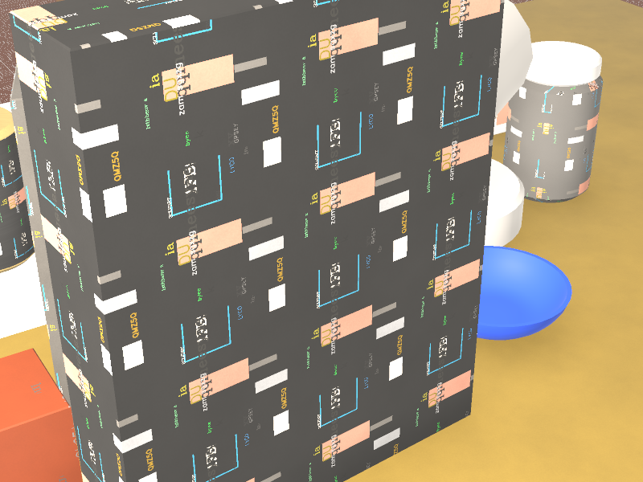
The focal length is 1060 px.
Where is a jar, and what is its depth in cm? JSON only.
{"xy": [554, 121], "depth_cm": 84.4}
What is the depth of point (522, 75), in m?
0.808
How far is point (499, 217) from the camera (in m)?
0.800
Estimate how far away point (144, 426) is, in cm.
48.9
